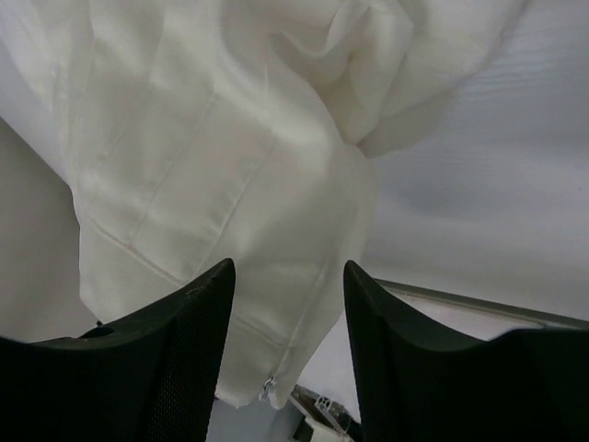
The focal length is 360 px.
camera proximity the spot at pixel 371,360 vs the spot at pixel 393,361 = spot at pixel 393,361
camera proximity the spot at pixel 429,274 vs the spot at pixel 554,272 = spot at pixel 554,272
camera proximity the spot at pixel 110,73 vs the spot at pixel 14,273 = spot at pixel 110,73
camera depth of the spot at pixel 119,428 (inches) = 2.4
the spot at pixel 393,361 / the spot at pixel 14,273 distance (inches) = 32.4
